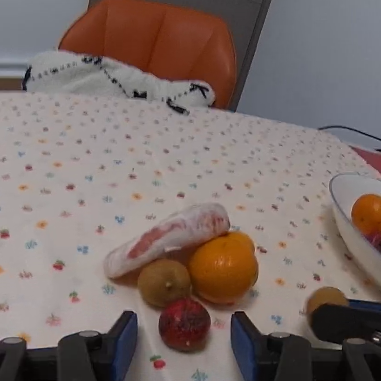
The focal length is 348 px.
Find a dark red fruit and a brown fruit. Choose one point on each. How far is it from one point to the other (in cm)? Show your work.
Dark red fruit: at (185, 325), depth ≈ 16.0 cm
Brown fruit: at (164, 283), depth ≈ 17.4 cm
Offset in the image plane ≈ 2.1 cm
Depth offset = 17.4 - 16.0 = 1.4 cm
Total distance = √(offset in the image plane² + depth offset²) = √(2.1² + 1.4²) = 2.5 cm
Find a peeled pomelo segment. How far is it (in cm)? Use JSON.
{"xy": [168, 236], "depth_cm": 18.0}
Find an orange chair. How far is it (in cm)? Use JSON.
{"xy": [152, 38], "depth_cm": 83.7}
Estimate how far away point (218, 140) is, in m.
0.413
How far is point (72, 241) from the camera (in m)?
0.210
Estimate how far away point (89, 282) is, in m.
0.188
